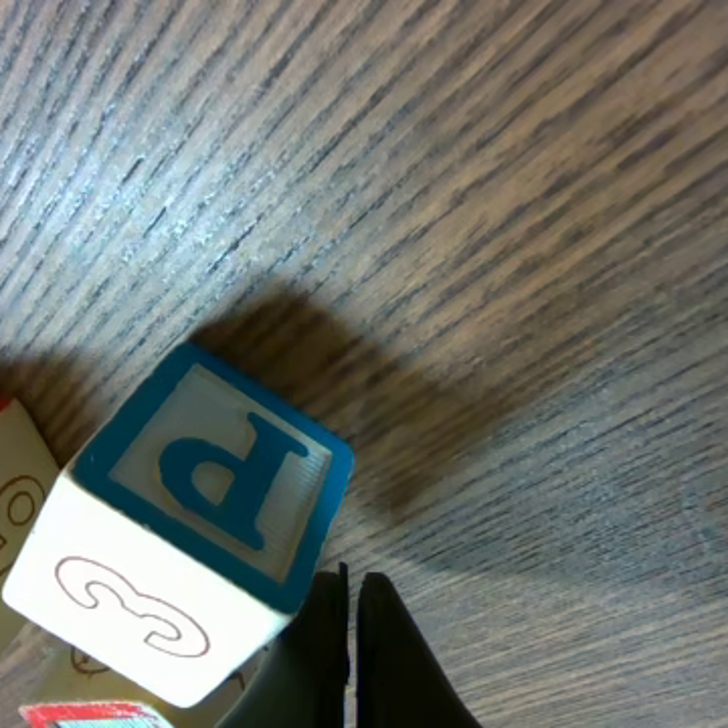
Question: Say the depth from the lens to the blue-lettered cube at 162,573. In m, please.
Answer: It's about 0.074 meters away.

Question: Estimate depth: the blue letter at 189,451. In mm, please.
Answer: I'd say 79 millimeters.

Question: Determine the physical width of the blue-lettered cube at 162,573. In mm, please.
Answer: Looks like 30 millimeters.

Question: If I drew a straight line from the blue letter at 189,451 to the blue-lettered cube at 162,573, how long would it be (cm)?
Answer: Straight line: 1.4 centimeters.

